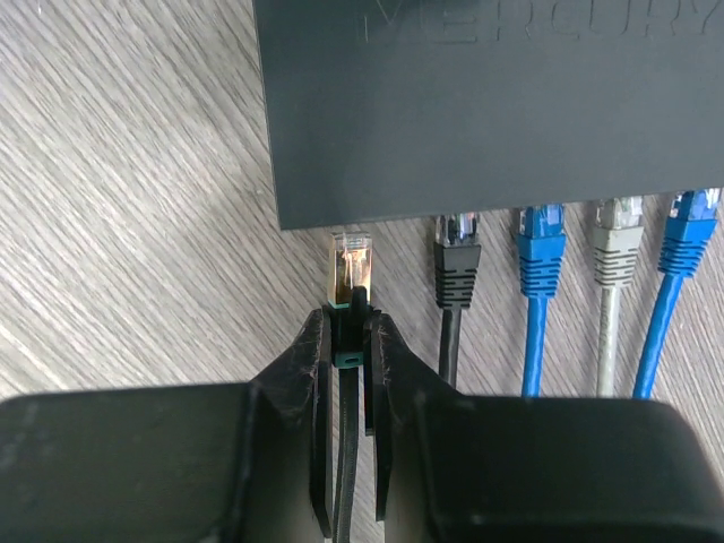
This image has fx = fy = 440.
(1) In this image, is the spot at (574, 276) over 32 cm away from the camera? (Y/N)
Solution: N
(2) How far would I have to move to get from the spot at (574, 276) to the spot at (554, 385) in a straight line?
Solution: 4.7 cm
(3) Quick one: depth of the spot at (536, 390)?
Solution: 16.4 cm
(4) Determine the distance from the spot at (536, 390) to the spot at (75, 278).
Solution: 16.1 cm
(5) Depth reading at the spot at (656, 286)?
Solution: 17.8 cm
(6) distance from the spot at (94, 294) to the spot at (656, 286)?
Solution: 20.7 cm
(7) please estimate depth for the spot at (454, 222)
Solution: 13.8 cm
